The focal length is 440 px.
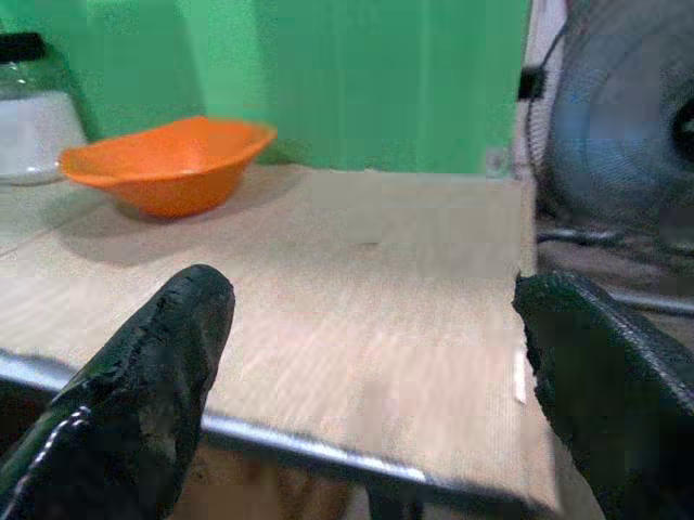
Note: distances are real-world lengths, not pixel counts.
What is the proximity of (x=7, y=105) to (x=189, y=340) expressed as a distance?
1.874 ft

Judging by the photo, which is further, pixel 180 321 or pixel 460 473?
pixel 460 473

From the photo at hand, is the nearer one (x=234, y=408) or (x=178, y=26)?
(x=234, y=408)

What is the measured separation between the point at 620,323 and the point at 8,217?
1.786ft

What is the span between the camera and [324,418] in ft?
0.613

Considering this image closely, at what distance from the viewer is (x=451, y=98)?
0.415m

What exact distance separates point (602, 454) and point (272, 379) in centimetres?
15.9

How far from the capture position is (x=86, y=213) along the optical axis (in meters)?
0.436

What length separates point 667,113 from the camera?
22.32 inches

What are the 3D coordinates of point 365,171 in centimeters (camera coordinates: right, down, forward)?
(2.1, -9.2, 47.7)

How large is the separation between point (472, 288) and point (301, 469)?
14.8 cm

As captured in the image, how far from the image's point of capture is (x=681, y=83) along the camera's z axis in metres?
0.550

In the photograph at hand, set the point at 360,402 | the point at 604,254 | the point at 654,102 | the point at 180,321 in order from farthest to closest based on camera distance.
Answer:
1. the point at 604,254
2. the point at 654,102
3. the point at 360,402
4. the point at 180,321

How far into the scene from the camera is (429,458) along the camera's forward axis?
0.545ft

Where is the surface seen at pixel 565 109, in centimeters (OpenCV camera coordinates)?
(33.0, -22.0, 65.7)

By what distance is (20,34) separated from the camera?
1.577 ft

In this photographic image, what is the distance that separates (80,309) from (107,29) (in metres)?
0.388

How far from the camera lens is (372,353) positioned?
221 mm

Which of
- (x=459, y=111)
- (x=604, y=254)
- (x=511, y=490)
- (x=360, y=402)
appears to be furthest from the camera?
(x=604, y=254)

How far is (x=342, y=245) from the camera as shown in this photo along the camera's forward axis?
13.11 inches

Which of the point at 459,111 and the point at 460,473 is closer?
the point at 460,473

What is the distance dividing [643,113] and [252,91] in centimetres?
51.3

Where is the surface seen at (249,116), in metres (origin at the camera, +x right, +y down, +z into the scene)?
(-0.109, -0.157, 0.492)
